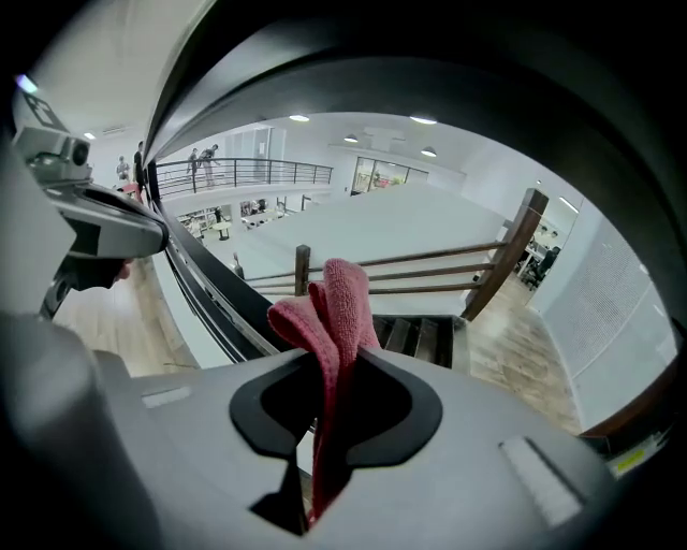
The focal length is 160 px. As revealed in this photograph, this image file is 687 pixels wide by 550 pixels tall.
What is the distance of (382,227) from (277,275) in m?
1.790

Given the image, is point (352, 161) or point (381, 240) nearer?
point (381, 240)

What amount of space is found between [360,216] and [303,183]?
551.4 centimetres

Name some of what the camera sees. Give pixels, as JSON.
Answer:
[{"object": "red cloth", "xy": [335, 305]}]

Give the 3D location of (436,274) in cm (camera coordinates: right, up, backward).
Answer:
(72.7, -5.1, -117.3)

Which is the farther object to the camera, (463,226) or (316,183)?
(316,183)

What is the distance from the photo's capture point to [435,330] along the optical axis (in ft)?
3.815

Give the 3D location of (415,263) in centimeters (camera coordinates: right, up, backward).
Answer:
(58.5, 3.5, -125.1)

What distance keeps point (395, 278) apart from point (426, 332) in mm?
515

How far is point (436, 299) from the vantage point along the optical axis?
122.3cm

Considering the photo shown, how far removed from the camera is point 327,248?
5.621 ft

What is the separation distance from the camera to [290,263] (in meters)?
2.162

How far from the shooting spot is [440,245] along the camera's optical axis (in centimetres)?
111.0

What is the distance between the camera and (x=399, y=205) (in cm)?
118.3

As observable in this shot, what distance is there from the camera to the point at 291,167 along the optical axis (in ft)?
16.415

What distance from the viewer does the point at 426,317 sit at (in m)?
1.238

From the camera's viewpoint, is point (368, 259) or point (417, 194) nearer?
point (417, 194)

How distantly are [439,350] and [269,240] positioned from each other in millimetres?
2412
